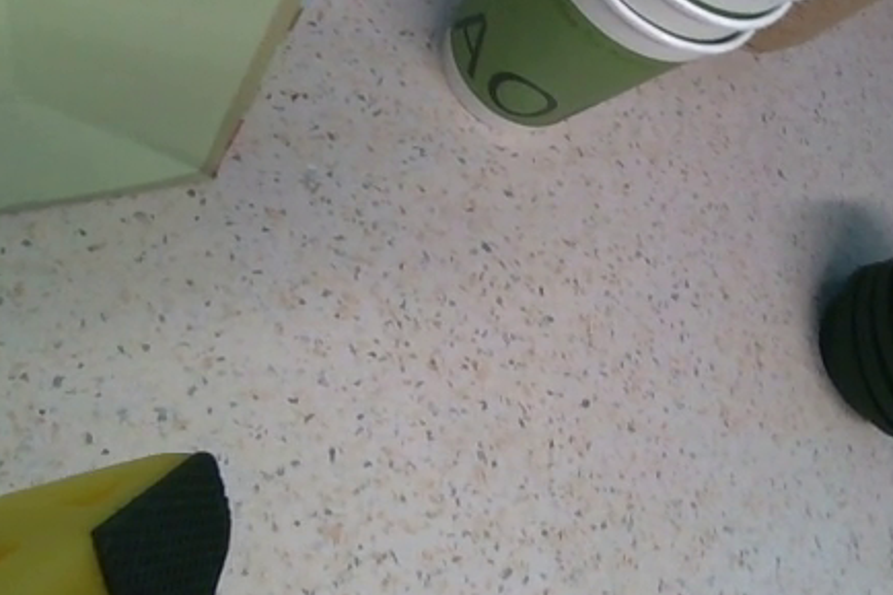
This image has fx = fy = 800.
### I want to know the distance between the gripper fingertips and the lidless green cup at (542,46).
Approx. 7.8 in.

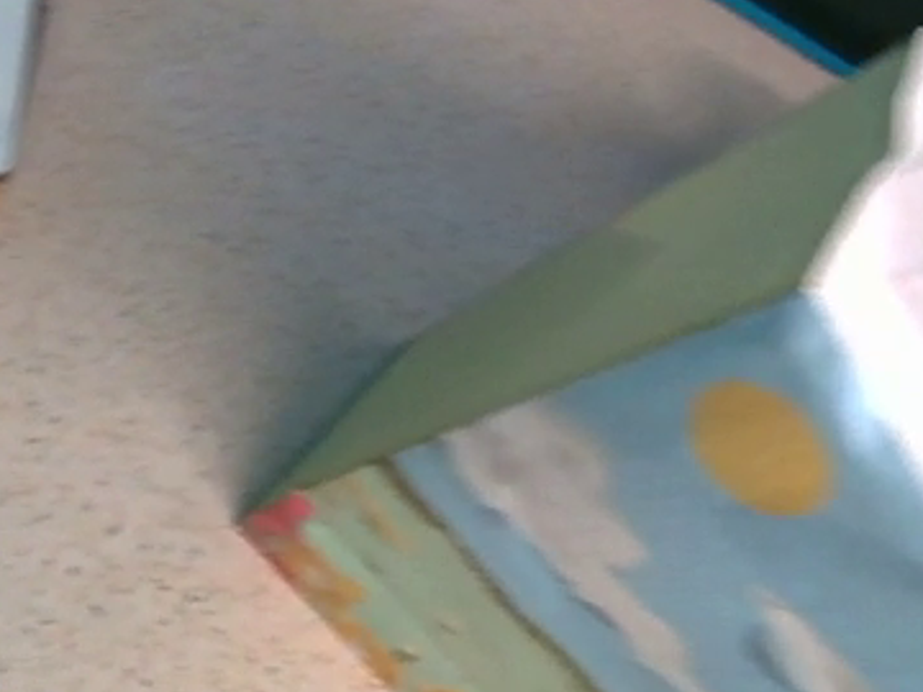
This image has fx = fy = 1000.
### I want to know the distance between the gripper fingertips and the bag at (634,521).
Approx. 5.7 in.

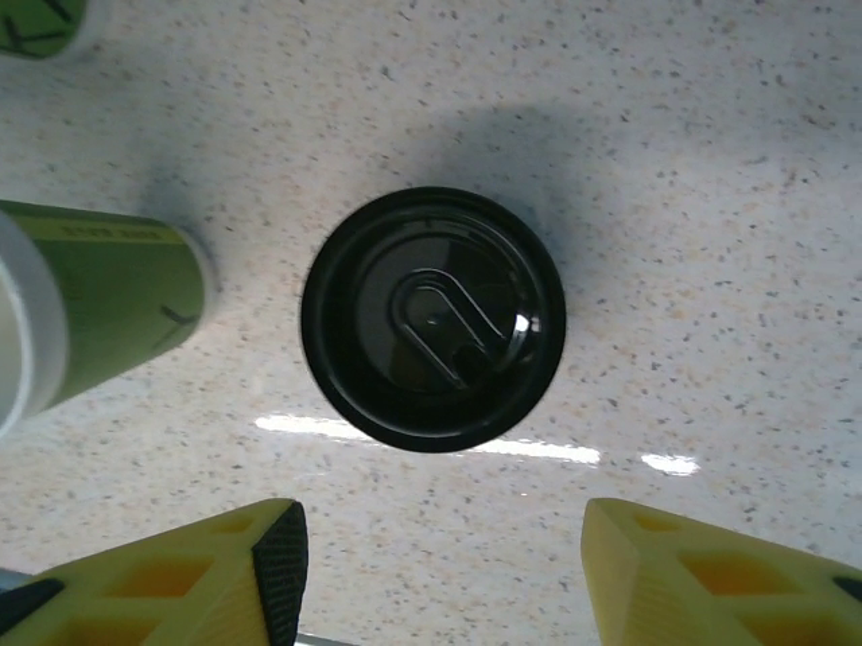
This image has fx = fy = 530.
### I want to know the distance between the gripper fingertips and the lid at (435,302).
Approx. 4.3 in.

